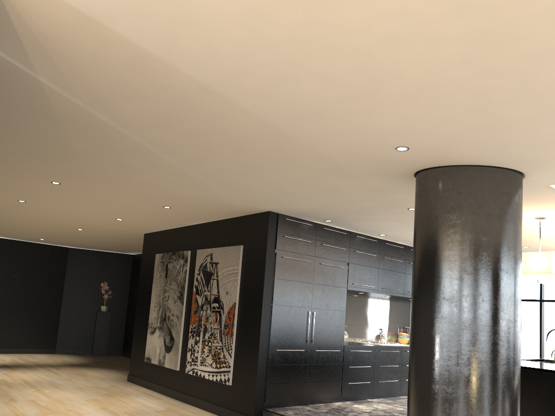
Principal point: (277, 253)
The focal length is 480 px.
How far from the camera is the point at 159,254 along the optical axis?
8388 mm

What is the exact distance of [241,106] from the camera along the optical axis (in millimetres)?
3121

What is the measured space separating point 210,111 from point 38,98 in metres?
1.16

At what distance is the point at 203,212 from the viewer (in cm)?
662

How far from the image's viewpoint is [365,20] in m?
2.13

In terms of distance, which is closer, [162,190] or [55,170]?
[55,170]

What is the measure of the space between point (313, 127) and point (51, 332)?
1095 cm

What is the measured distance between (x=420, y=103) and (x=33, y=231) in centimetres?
921

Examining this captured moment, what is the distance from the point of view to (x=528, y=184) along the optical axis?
170 inches

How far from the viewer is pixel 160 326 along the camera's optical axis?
799 cm

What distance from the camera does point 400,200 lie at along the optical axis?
5218 millimetres

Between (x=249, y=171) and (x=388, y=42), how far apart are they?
241 centimetres

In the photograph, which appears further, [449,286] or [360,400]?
[360,400]

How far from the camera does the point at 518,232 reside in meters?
3.94

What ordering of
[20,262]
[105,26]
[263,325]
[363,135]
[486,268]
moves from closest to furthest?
[105,26] < [363,135] < [486,268] < [263,325] < [20,262]

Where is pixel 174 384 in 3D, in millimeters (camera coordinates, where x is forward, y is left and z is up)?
(7455, 1609, -2043)

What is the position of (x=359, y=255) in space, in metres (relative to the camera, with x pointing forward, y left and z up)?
(7.31, -1.25, -0.03)

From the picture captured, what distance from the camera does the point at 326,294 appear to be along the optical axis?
6.80 m

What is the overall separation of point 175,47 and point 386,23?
1.06m

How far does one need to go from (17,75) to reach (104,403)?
197 inches

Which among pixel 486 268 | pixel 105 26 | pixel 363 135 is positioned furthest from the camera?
pixel 486 268

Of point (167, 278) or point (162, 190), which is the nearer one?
point (162, 190)

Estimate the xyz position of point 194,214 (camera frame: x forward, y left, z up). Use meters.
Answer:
(6.86, 1.19, 0.56)
